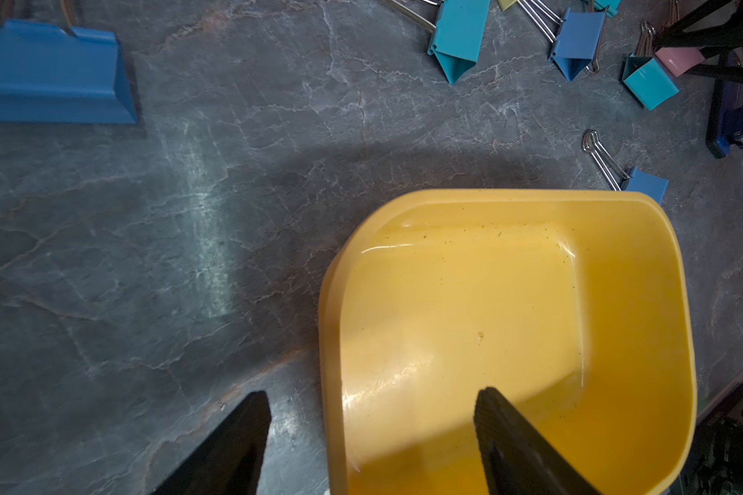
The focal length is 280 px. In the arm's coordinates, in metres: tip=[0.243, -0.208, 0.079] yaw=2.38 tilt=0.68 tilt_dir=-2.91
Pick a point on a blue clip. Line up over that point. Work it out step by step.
Blue clip: pixel (45, 75)
Spot straight below the gripper: (323, 349)
Gap right in the image ≈ -0.110 m
Gap up in the image ≈ 0.109 m
Image right, in the arm's axes = (cos(yaw), sin(yaw)) = (cos(2.38), sin(2.38)) = (-0.724, 0.690)
Image up, in the arm's axes = (-sin(yaw), cos(yaw)) = (-0.690, -0.724)
Move = gap right * image right + gap up * image up = -0.110 * (-0.724, 0.690) + 0.109 * (-0.690, -0.724) = (0.004, -0.155) m
New position = tip + move = (0.243, -0.208) + (0.004, -0.155) = (0.247, -0.363) m
Length of the move = sqrt(0.004^2 + (-0.155)^2) = 0.155 m
Lined up before moving (within 0.02 m)? 0.155 >= 0.02, so no
